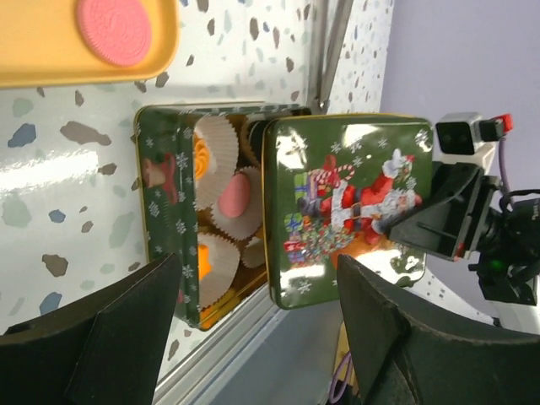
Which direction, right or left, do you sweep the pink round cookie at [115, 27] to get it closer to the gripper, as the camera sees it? right
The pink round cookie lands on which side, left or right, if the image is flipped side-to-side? right
